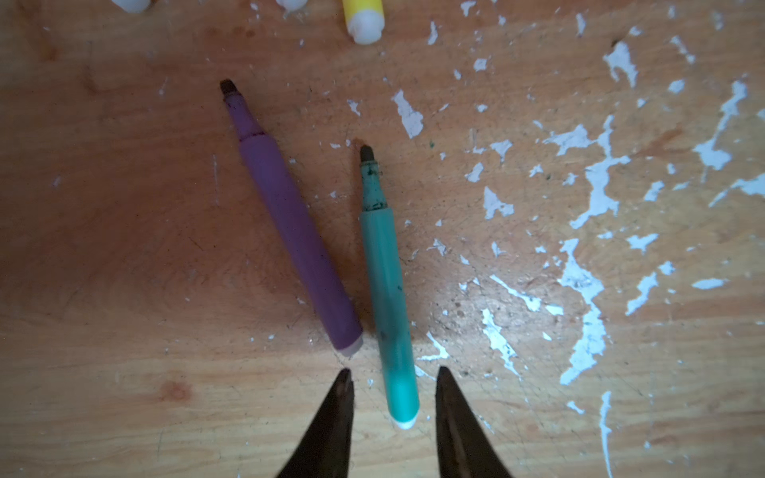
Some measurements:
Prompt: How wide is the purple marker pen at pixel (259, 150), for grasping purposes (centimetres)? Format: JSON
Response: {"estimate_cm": 1.4}

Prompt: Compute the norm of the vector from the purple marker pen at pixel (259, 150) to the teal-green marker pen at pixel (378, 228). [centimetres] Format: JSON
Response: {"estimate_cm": 5.8}

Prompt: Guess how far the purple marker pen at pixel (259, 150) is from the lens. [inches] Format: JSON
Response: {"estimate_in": 4.4}

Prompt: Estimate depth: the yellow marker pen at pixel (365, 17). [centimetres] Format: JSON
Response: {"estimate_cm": 10.6}

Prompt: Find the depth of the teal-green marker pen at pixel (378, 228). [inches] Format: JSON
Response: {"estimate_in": 4.5}

